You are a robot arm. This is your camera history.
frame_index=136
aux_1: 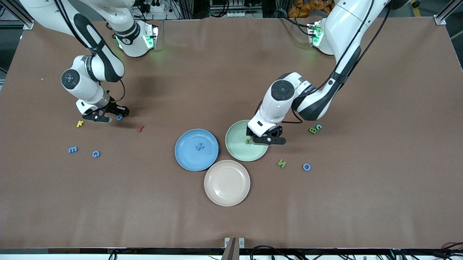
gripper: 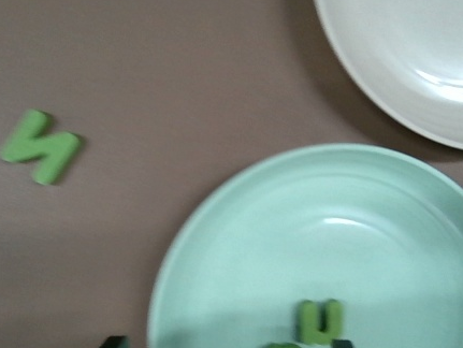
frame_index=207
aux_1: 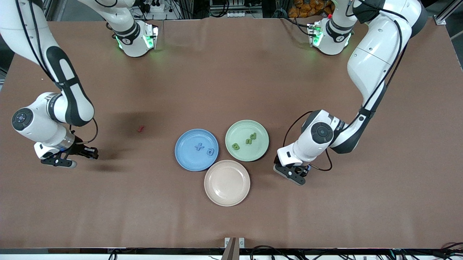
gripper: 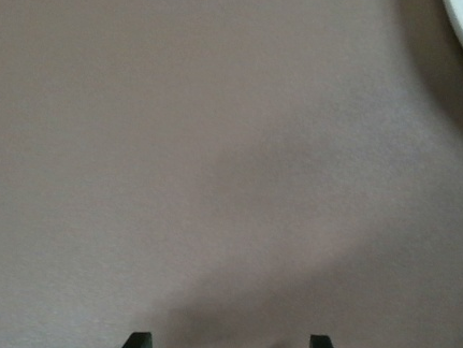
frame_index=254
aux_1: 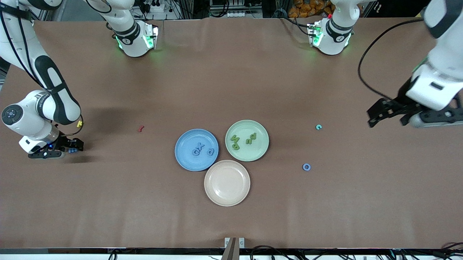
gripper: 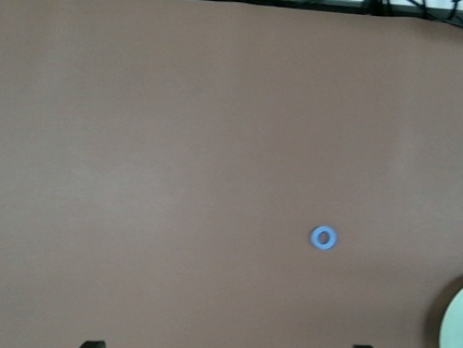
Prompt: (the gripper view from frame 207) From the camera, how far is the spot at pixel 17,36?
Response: ~20.8 centimetres

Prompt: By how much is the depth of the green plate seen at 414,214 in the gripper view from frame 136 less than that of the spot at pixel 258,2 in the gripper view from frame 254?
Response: 41.1 centimetres

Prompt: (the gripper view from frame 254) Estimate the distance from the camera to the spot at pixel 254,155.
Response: ~60.1 centimetres

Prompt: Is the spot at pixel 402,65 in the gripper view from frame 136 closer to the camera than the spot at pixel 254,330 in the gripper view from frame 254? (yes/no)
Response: yes

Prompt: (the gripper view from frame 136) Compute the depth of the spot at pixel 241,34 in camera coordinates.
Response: ~24.1 centimetres

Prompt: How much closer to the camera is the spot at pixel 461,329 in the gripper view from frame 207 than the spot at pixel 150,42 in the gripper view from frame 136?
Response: 6.1 centimetres

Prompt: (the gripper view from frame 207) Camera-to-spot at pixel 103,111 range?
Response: ~20.0 centimetres

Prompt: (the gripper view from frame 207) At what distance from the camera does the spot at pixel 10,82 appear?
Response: ~20.4 centimetres

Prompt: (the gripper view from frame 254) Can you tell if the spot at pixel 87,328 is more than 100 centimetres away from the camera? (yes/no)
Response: no

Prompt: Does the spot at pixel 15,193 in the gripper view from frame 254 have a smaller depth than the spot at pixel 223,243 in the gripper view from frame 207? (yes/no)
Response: no

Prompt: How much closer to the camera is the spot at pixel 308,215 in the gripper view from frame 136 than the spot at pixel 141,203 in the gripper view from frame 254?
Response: 36.8 centimetres

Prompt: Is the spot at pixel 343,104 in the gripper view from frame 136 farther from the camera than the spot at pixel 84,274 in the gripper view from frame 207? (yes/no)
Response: yes

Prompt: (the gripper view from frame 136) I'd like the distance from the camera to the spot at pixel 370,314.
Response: ~22.9 centimetres

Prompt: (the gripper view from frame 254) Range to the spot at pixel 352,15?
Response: ~62.0 centimetres

